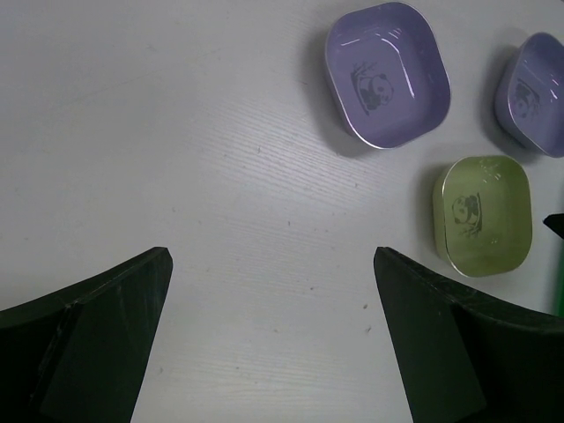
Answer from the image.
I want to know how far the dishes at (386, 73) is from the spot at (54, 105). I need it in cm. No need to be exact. They're about 33 centimetres apart.
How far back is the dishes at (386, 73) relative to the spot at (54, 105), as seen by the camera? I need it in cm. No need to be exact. About 11 centimetres further away.
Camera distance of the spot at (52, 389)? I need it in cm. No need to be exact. The spot at (52, 389) sits about 7 centimetres away.
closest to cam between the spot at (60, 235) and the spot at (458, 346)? I'd say the spot at (458, 346).
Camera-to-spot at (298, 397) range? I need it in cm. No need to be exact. Looks like 36 centimetres.
